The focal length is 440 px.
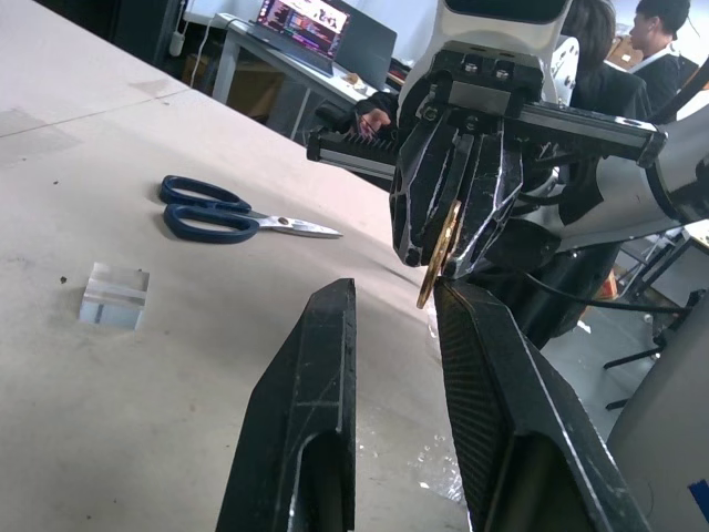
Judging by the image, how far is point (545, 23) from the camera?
147 millimetres

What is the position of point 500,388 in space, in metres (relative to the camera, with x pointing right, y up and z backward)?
(0.021, -0.017, -0.062)

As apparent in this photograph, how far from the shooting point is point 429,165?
0.416 ft

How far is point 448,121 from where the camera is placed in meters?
0.147

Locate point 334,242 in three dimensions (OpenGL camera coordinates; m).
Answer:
(-0.018, 0.026, -0.427)

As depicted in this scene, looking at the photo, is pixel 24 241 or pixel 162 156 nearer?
pixel 24 241

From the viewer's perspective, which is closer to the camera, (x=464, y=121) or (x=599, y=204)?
(x=464, y=121)

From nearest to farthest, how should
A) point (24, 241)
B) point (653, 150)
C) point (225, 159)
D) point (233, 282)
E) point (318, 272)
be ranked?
point (653, 150) → point (24, 241) → point (233, 282) → point (318, 272) → point (225, 159)

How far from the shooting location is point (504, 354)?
6.7 centimetres

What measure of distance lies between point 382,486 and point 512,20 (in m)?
0.224

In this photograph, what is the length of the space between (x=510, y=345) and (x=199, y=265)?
270mm

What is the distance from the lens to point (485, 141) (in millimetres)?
140

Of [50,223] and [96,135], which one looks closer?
[50,223]

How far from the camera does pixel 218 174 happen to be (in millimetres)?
427

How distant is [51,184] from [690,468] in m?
0.397

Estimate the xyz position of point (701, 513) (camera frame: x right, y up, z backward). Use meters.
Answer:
(0.139, -0.098, -0.170)

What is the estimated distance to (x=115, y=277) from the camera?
9.36 inches

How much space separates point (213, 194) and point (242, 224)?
4.7 centimetres

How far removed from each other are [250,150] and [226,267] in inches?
9.53

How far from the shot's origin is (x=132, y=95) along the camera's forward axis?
486mm

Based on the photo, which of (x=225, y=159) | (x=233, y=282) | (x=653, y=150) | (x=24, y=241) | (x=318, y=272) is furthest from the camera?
(x=225, y=159)

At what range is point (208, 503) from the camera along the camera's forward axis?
0.602 ft

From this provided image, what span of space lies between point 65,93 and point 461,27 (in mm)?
417
